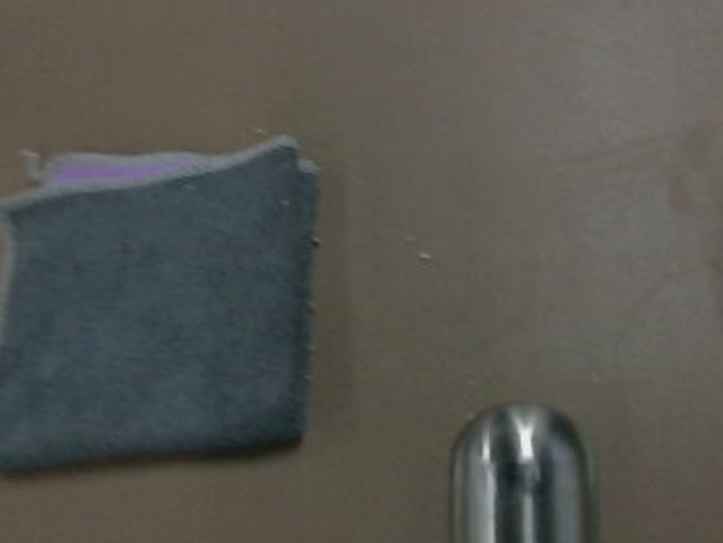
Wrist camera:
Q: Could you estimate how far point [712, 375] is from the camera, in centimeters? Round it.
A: 32
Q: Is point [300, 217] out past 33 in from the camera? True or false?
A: False.
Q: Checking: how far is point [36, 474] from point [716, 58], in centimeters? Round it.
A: 31
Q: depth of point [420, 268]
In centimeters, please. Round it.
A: 36
